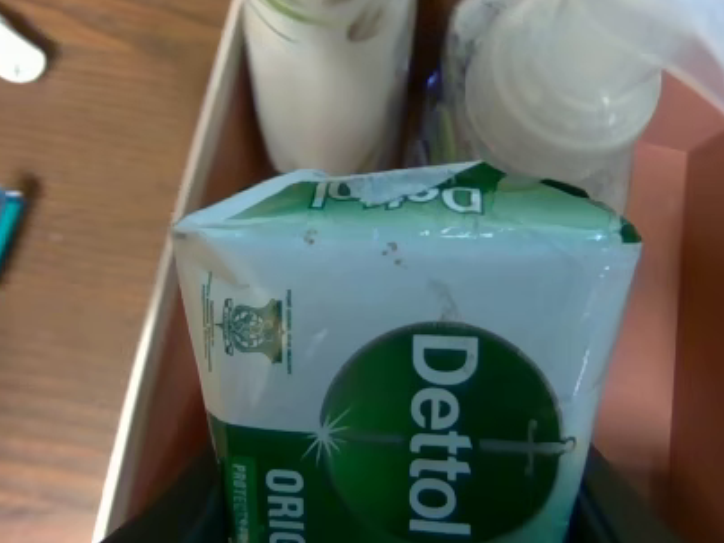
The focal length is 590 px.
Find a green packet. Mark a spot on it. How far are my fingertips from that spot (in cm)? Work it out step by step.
Where the fingertips would meet: at (401, 474), depth ≈ 9.5 cm
Green packet: at (405, 295), depth ≈ 6.5 cm
Ahead = object depth - fingertip depth = 6.5 - 9.5 = -3.0 cm
Right of the fingertips ≈ 0.0 cm
Down from the fingertips ≈ -3.1 cm
Distance = √(ahead² + right² + down²) = √((-3.0)² + 0.0² + (-3.1)²) = 4.3 cm
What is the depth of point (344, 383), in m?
0.067
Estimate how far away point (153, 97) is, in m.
0.244
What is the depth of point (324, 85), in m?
0.147
